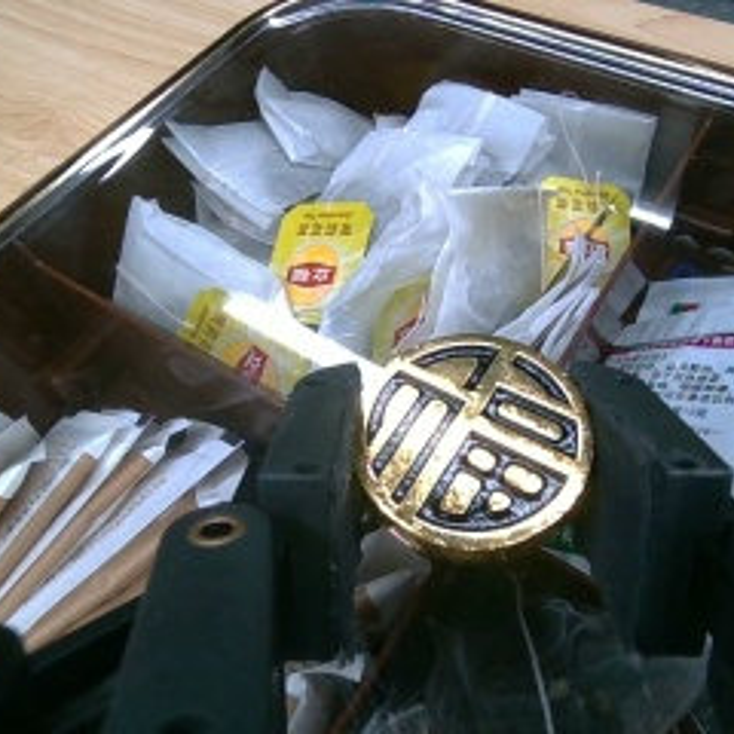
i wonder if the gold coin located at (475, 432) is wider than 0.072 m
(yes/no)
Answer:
No
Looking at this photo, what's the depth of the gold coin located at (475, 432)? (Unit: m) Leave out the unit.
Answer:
0.086
